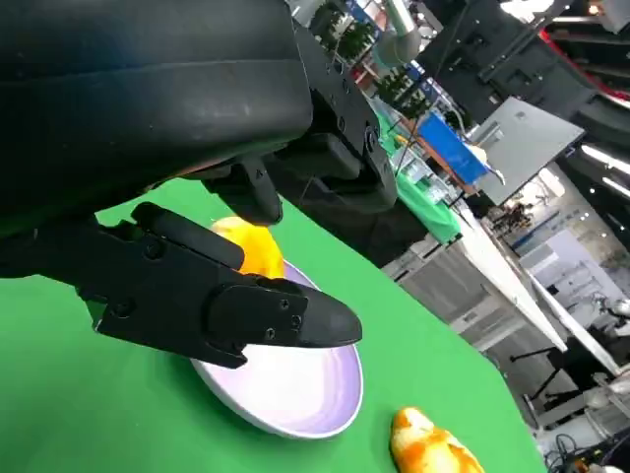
I'd like the distance from the camera to the spot at (x=572, y=91). Report lengths in inches. Just the number. Answer: 95.2
I'd like the distance from the camera to the spot at (x=374, y=394). Report lengths in inches. Just the number. Answer: 16.8
I'd like the distance from the camera to the plate at (x=296, y=390). Report lengths in inches. Just the number. Answer: 13.4
I'd like the distance from the camera to the spot at (x=389, y=431). Report lengths in inches. Just the number. Answer: 15.8
I'd like the distance from the camera to the spot at (x=489, y=309). Report lengths in inches. Just the number. Answer: 54.0
